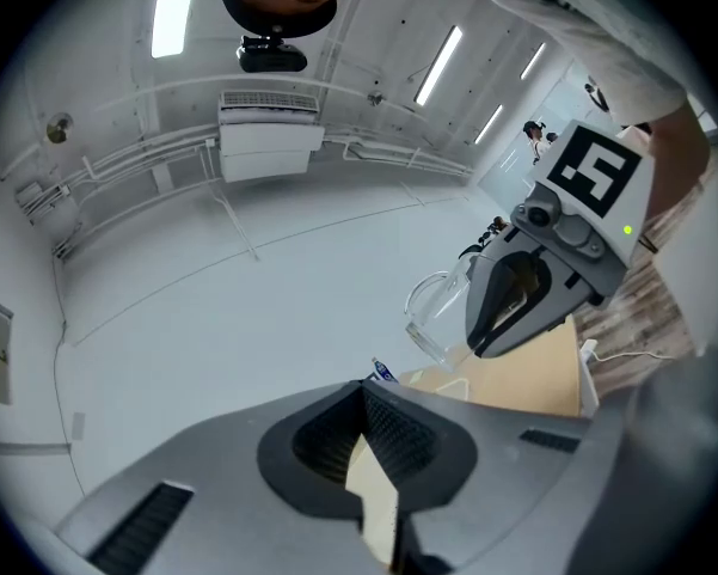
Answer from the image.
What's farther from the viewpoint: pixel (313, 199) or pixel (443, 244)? Pixel (443, 244) is deeper.
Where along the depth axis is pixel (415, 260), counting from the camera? The depth is 1.76 m.
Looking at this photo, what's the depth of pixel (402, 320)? 1.32 m from the camera.
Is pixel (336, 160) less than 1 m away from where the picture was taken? no
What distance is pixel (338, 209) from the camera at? Pixel (338, 209) sits about 1.78 m away.
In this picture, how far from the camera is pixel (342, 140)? The camera is 1.62 m from pixel (342, 140).
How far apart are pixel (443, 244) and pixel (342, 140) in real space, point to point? Straight line: 1.70 m.
